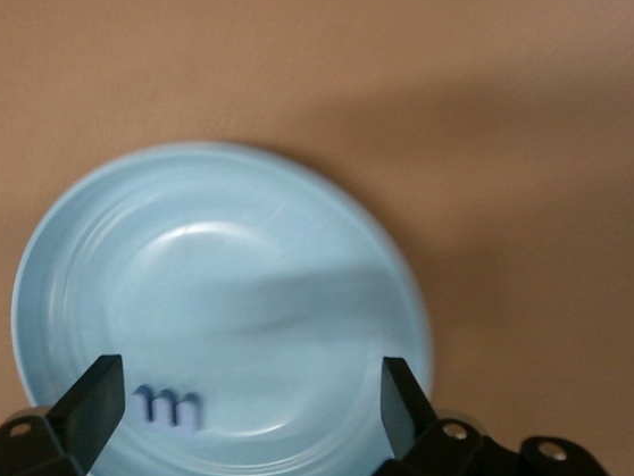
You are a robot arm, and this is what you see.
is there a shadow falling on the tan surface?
yes, there is
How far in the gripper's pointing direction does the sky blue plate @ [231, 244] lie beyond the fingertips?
5.1 cm
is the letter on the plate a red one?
no, it's blue
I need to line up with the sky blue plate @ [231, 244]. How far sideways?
1.3 cm left
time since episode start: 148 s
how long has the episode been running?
148 s
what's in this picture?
a light blue plate with a small blue m-shaped piece on it, on a tan surface, with two black gripper fingers at the bottom.
